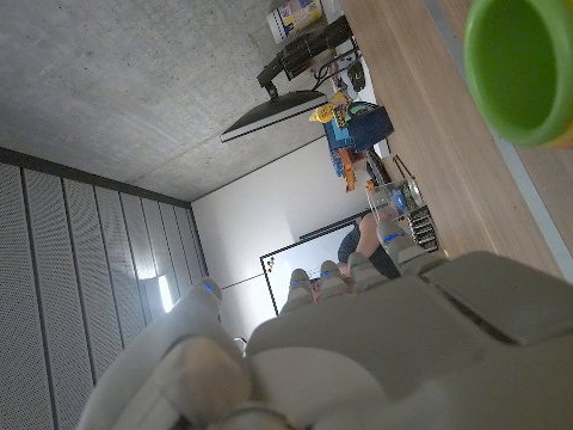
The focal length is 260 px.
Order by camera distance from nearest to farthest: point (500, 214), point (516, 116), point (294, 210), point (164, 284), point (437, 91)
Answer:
point (516, 116) < point (500, 214) < point (437, 91) < point (164, 284) < point (294, 210)

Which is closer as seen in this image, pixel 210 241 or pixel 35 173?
pixel 35 173

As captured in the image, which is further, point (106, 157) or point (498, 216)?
point (106, 157)

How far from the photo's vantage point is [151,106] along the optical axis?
1.335m

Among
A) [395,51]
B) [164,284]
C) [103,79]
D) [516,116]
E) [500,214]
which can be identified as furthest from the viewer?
[164,284]

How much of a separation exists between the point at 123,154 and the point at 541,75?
6.146ft

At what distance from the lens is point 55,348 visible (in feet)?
3.654

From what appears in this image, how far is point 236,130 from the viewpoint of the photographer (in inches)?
35.24

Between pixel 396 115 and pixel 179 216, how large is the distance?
7.376 ft

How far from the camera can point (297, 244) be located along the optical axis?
6.748 feet

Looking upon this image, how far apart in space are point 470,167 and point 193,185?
7.485ft

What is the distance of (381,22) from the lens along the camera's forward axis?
1.325 ft

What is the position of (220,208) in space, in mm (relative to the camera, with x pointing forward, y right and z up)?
(2544, -660, 55)

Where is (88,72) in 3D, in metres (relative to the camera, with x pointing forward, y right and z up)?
(1.046, -0.819, 0.540)

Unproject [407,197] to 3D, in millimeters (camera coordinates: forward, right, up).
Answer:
(679, 291, 37)

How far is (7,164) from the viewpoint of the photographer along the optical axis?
3.918 feet

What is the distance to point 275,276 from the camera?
2083 millimetres

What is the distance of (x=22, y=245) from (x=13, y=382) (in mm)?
549

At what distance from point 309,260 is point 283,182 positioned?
0.736 m

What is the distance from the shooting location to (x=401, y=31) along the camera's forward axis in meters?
0.352

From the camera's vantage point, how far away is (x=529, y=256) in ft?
0.846

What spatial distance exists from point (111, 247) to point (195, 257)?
848 mm

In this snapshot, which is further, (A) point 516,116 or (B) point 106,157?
(B) point 106,157
